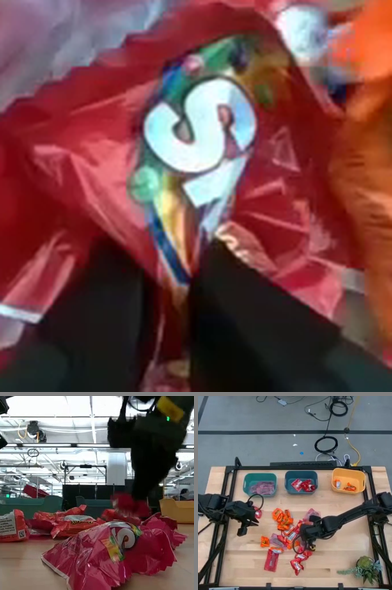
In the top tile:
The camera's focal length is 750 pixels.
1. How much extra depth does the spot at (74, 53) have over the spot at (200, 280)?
4.0 centimetres.
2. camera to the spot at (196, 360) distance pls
9.3 centimetres.
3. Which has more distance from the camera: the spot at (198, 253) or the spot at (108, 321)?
The spot at (198, 253).
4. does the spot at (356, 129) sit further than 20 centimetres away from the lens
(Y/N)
N.
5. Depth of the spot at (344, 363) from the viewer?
7.3 centimetres.
